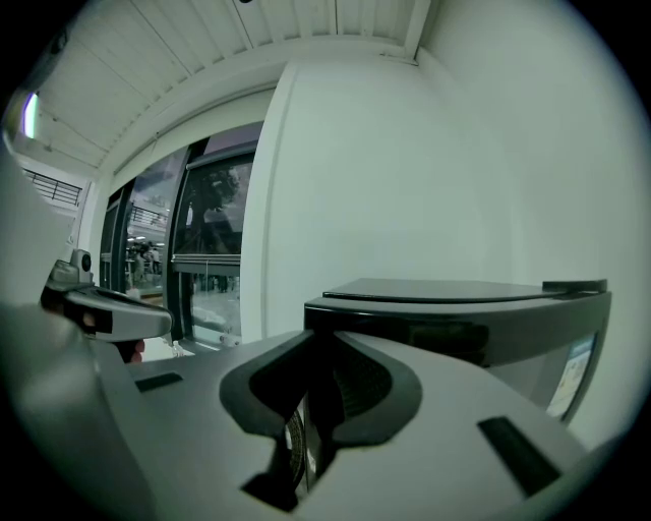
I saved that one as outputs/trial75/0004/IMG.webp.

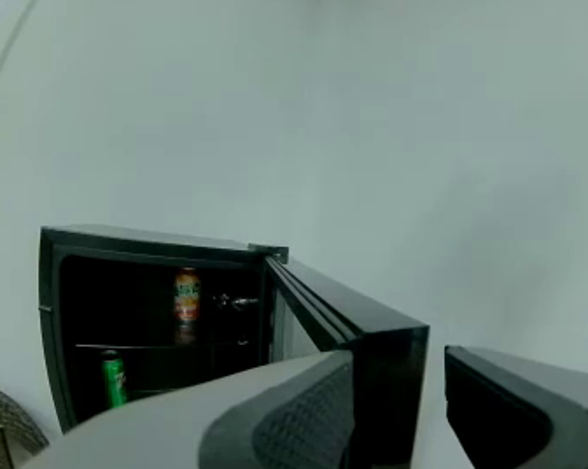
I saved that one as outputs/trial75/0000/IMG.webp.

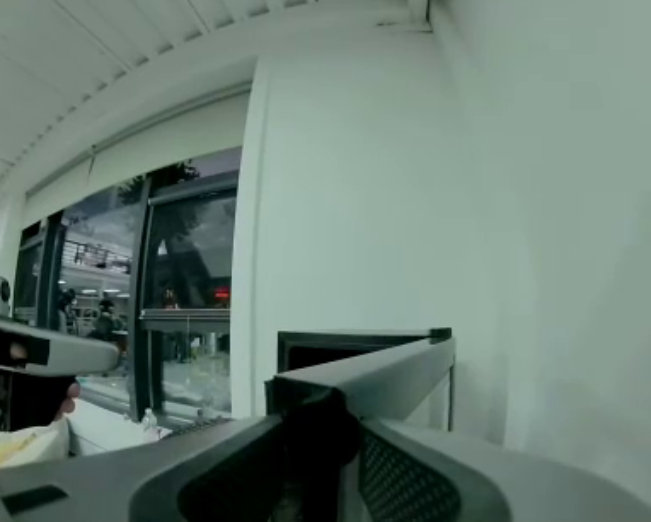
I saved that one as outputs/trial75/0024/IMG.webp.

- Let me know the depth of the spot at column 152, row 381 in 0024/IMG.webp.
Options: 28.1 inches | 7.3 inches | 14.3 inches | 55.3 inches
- 55.3 inches
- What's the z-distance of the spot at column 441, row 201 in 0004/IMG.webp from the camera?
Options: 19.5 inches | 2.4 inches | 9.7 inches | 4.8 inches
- 19.5 inches
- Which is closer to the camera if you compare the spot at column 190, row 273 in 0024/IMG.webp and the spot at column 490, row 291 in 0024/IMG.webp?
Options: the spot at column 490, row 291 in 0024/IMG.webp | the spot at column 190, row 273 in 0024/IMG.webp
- the spot at column 490, row 291 in 0024/IMG.webp
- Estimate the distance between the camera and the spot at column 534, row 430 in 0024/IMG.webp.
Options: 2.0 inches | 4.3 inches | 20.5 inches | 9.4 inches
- 20.5 inches
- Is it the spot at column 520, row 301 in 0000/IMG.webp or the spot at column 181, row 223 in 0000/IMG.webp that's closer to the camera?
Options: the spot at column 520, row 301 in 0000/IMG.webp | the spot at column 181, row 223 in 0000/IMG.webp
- the spot at column 520, row 301 in 0000/IMG.webp
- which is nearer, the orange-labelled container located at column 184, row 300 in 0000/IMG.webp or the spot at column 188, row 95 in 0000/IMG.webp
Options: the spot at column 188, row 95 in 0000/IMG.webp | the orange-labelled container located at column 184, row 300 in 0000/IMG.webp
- the orange-labelled container located at column 184, row 300 in 0000/IMG.webp
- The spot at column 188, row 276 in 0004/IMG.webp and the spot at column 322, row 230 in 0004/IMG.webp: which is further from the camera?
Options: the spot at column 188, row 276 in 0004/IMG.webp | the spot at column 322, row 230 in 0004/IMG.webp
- the spot at column 188, row 276 in 0004/IMG.webp
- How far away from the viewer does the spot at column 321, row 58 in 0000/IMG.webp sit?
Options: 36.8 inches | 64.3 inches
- 36.8 inches
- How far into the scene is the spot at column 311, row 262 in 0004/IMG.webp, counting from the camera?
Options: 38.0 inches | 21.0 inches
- 21.0 inches
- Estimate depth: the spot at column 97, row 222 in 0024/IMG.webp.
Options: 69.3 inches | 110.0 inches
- 69.3 inches
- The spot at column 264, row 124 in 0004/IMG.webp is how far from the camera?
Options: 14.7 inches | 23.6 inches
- 23.6 inches
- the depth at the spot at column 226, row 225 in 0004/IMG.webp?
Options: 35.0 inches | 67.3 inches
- 35.0 inches
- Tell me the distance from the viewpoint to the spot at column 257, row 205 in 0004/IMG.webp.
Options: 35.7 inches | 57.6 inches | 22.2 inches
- 22.2 inches
